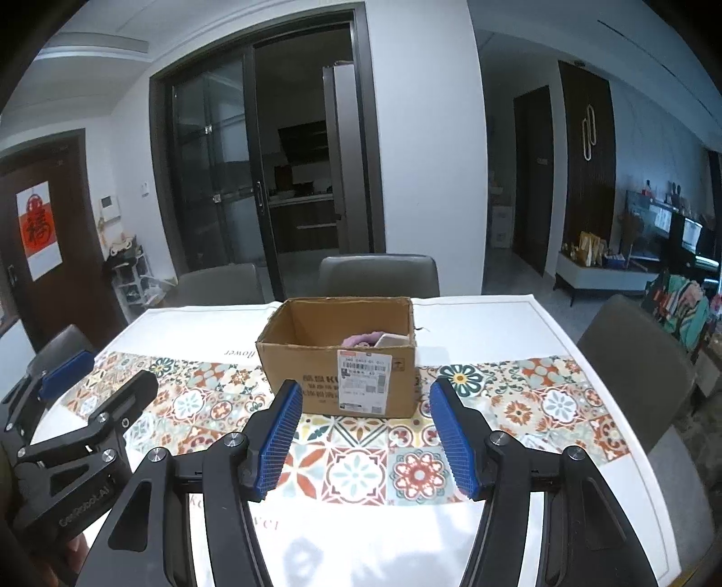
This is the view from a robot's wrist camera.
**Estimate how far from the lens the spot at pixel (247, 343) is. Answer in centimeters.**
65.4

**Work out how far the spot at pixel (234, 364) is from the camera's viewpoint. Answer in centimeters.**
58.2

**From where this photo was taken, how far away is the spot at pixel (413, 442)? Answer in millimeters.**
385

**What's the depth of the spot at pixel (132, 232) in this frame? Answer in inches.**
62.1

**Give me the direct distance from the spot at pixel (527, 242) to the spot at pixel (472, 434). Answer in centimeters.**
350.1

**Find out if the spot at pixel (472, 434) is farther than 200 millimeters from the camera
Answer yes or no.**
No.

